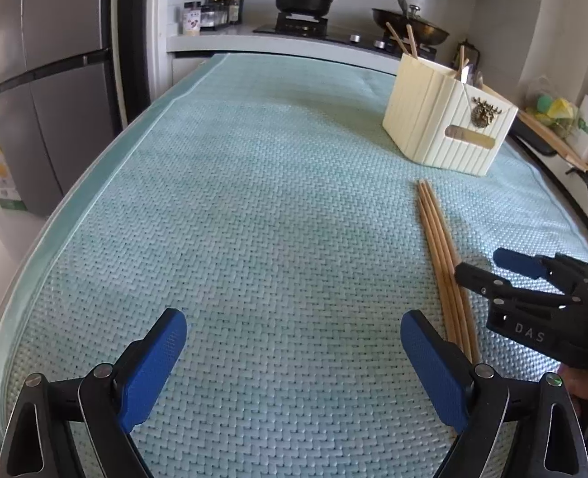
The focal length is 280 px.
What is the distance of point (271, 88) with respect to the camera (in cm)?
45.5

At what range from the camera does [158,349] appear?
0.084 meters

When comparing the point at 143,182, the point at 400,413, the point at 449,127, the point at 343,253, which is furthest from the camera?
the point at 449,127

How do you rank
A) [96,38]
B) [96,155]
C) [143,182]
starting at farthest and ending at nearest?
[96,155]
[96,38]
[143,182]

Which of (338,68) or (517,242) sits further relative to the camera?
(338,68)

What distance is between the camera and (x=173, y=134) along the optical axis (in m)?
0.304

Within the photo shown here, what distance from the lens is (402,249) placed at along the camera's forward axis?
22.1cm

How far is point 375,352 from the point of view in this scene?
156mm

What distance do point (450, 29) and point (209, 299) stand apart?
5.173 ft

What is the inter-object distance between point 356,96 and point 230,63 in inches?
12.52

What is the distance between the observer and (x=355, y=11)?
95.6 centimetres

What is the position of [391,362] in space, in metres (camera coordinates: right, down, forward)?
(0.059, 0.076, 0.152)

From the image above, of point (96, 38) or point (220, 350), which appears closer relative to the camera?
point (220, 350)

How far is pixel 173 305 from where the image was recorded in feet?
0.525

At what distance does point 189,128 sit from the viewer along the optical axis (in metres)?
0.320

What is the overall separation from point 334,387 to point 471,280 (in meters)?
0.127

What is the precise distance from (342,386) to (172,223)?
170 millimetres

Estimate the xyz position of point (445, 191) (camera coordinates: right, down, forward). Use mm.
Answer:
(181, -57, 296)

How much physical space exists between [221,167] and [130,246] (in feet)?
0.404

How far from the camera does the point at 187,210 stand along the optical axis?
22.0cm

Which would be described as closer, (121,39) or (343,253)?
(343,253)

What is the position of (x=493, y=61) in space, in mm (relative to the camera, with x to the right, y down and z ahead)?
(888, -781, 807)

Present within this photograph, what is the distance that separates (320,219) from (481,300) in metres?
0.156
